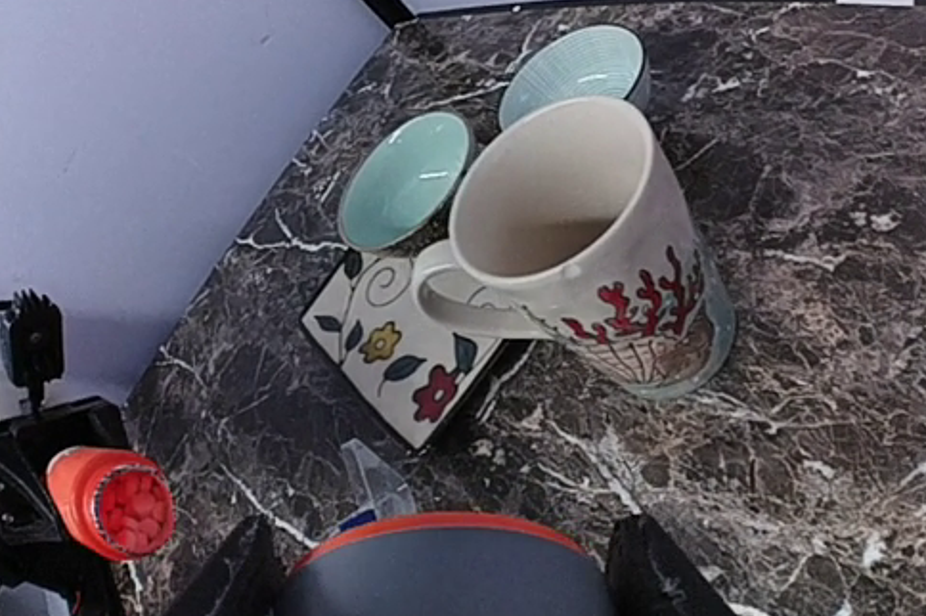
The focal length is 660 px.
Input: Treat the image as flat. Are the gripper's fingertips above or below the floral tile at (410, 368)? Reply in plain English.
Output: In the image, the gripper's fingertips are below the floral tile at (410, 368).
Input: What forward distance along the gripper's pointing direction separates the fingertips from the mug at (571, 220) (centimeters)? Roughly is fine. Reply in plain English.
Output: Along the gripper's pointing direction, the mug at (571, 220) lies ahead of the fingertips by 22 cm.
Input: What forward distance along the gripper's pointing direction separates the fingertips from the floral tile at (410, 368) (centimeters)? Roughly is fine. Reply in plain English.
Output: Along the gripper's pointing direction, the floral tile at (410, 368) lies ahead of the fingertips by 29 cm.
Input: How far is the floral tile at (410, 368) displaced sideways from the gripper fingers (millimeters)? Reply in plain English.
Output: To line the gripper up with the floral tile at (410, 368), it needs to move 25 mm left.
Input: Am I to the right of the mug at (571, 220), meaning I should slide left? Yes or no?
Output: No.
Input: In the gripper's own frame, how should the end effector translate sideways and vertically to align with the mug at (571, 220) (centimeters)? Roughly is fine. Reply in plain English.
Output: To center the mug at (571, 220) on the tool axis, the gripper moves 6 cm right and 5 cm down.
